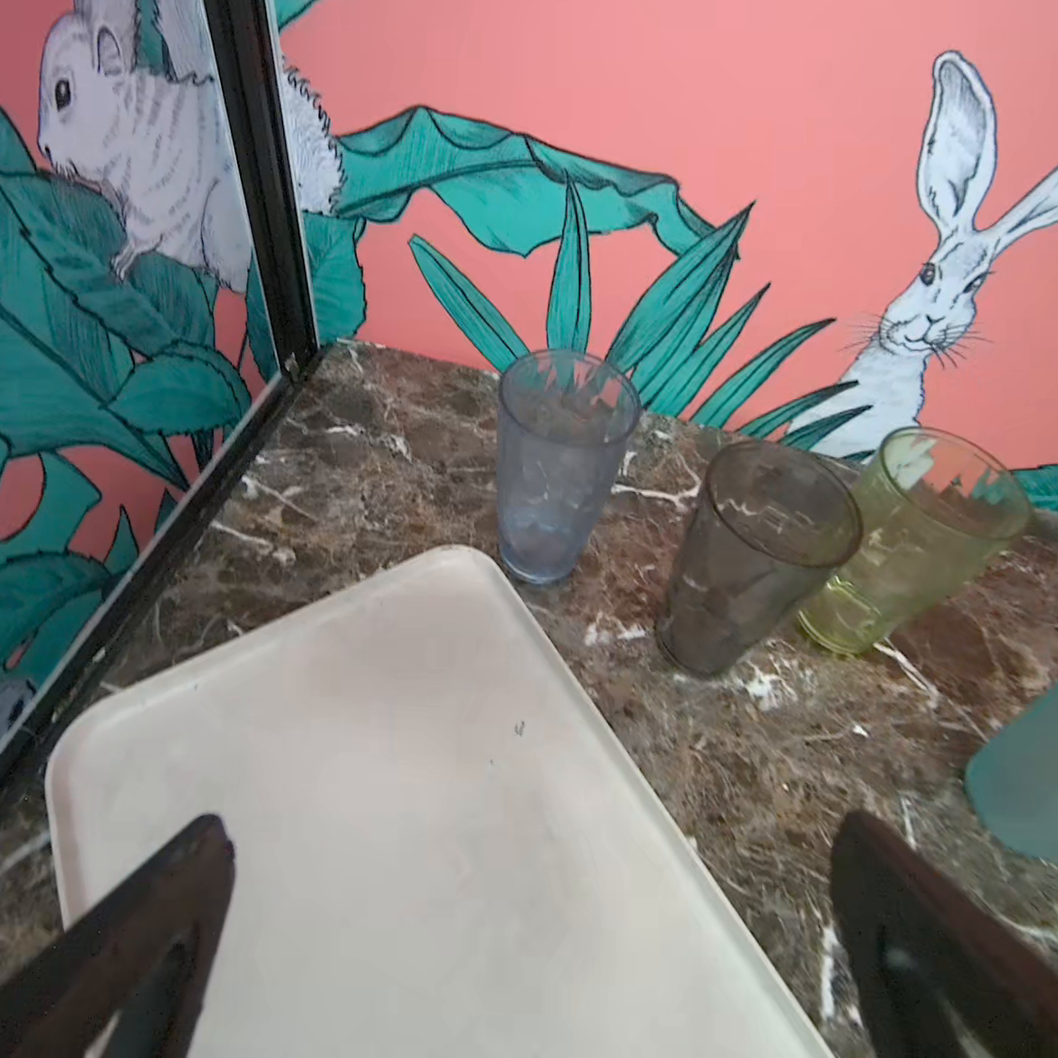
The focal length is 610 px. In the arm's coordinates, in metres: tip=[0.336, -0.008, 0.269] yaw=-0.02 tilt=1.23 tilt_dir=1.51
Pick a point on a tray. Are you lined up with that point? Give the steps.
Tray: pixel (480, 901)
Spot straight below the gripper: (441, 1031)
Gap right in the image ≈ 0.015 m
Gap up in the image ≈ 0.048 m
Image right, in the arm's axes = (cos(yaw), sin(yaw)) = (cos(-0.02), sin(-0.02)) = (1.000, -0.020)
Image up, in the arm's axes = (-sin(yaw), cos(yaw)) = (0.020, 1.000)
Move = gap right × image right + gap up × image up = 0.015 × (1.000, -0.020) + 0.048 × (0.020, 1.000) = (0.016, 0.048) m
Target = tip + move = (0.336, -0.008) + (0.016, 0.048) = (0.352, 0.040) m
Distance to move = √(0.016² + 0.048²) = 0.051 m
Lined up (within 0.02 m)? 0.051 ≥ 0.02, so no
